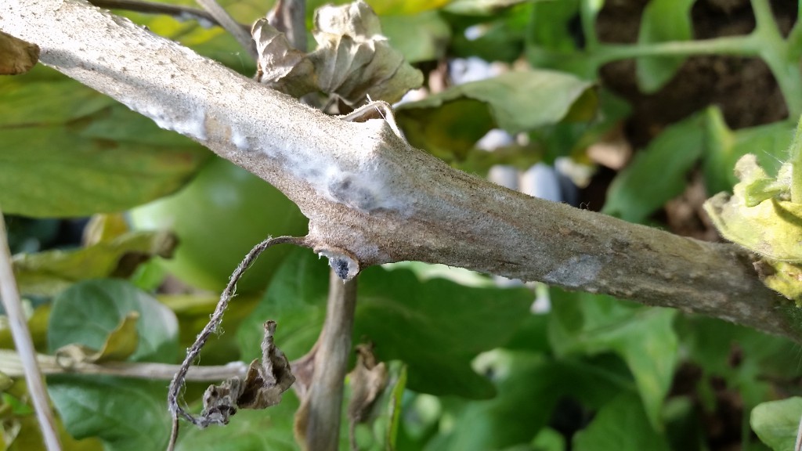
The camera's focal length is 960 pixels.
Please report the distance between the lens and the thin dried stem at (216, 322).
around 16.0 centimetres

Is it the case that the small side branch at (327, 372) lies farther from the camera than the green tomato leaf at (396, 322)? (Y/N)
N

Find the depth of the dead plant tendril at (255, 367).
around 16.6 centimetres

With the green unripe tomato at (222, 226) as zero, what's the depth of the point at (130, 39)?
around -8.3 centimetres

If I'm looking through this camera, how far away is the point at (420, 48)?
around 26.3 centimetres

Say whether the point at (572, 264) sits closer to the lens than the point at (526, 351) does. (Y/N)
Y

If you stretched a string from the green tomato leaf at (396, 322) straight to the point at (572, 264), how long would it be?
around 8.6 centimetres

